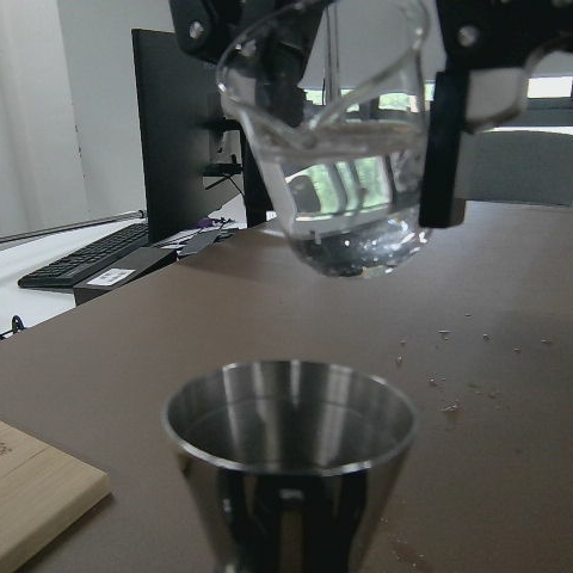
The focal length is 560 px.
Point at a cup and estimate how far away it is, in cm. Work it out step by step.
Position in the image: (321, 82)
Endpoints: (247, 138), (425, 138)
Span in the image = 425 - 247 = 178 px
Physical span ≈ 4.7 cm
Distance from the camera = focal length * physical span / span in the image = 560 * 4.7 / 178 = 14.8 cm
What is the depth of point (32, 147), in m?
2.39
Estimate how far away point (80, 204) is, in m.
2.36
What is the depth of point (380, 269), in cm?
15.0
